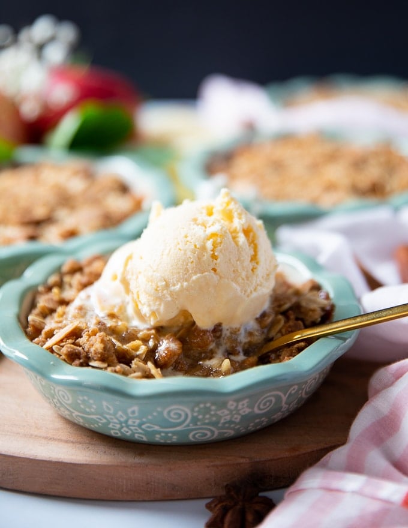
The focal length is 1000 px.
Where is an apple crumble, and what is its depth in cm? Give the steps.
Location: (167, 342)
Edge pixels: (25, 330), (330, 318)
Size in pixels = √((330 - 25)² + (330 - 318)²) = 305 px
Actual size ≈ 11.6 cm
Depth = focal length × actual size / size in pixels = 1000 × 11.6 / 305 = 38.0 cm
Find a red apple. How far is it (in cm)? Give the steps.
Location: (80, 91)
Edge pixels: (29, 123), (128, 80)
Size in pixels = √((128 - 29)² + (123 - 80)²) = 108 px
Actual size ≈ 7.8 cm
Depth = focal length × actual size / size in pixels = 1000 × 7.8 / 108 = 72.2 cm
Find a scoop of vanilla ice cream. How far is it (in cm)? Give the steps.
Location: (191, 268)
Edge pixels: (93, 295), (270, 246)
Size in pixels = √((270 - 93)² + (295 - 246)²) = 184 px
Actual size ≈ 7.0 cm
Depth = focal length × actual size / size in pixels = 1000 × 7.0 / 184 = 38.0 cm
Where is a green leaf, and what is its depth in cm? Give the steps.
Location: (92, 127)
Edge pixels: (45, 138), (132, 119)
Size in pixels = √((132 - 45)² + (138 - 119)²) = 89 px
Actual size ≈ 5.9 cm
Depth = focal length × actual size / size in pixels = 1000 × 5.9 / 89 = 66.3 cm
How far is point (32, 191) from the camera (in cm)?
55.2
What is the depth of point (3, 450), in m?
0.361
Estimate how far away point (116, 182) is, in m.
0.572
